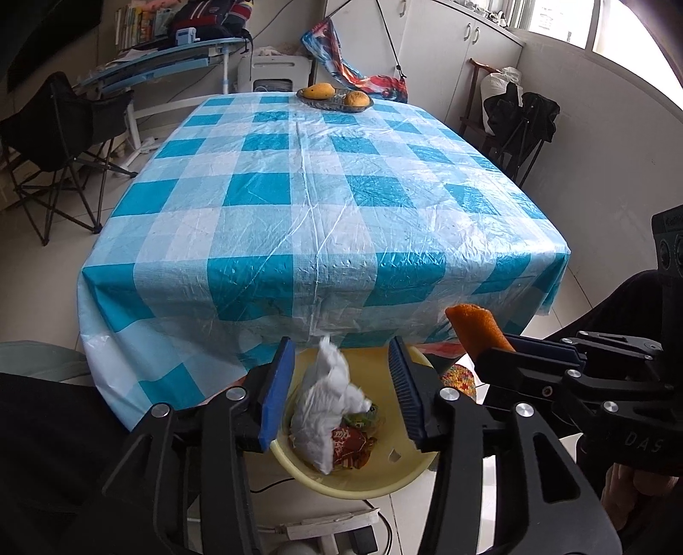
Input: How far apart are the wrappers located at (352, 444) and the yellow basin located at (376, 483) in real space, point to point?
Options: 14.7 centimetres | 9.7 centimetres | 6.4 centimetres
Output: 14.7 centimetres
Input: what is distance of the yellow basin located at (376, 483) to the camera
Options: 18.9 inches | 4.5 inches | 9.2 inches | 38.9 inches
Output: 9.2 inches
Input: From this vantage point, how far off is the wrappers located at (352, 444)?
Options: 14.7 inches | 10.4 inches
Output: 14.7 inches
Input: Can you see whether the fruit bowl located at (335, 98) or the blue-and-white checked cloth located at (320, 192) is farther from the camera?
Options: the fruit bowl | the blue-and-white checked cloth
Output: the fruit bowl
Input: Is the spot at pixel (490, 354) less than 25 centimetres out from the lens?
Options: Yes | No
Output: Yes
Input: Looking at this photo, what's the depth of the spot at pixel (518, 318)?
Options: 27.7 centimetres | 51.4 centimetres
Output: 27.7 centimetres
